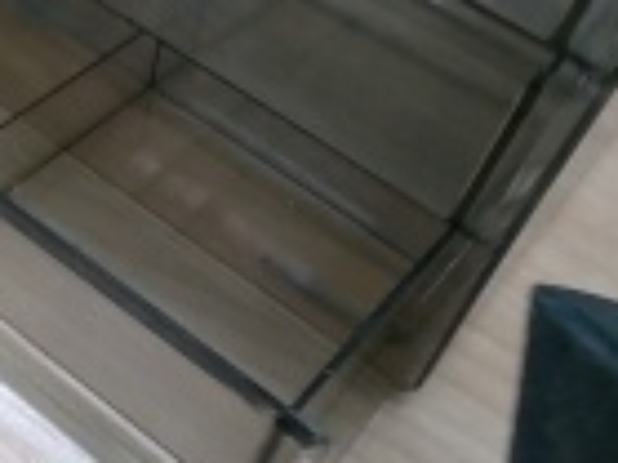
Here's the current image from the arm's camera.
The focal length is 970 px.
| distance camera to pixel (24, 189) | 18 cm. |
| est. distance pixel (309, 184) to pixel (15, 358) | 7 cm. |
| measured depth of pixel (309, 184) | 20 cm. |
| pixel (6, 69) or pixel (344, 140) farther away | Pixel (6, 69). |
| true distance pixel (513, 100) to pixel (6, 69) | 12 cm. |
| 3D dist pixel (344, 140) to pixel (24, 189) | 7 cm. |
| pixel (513, 100) distance from lens | 13 cm. |
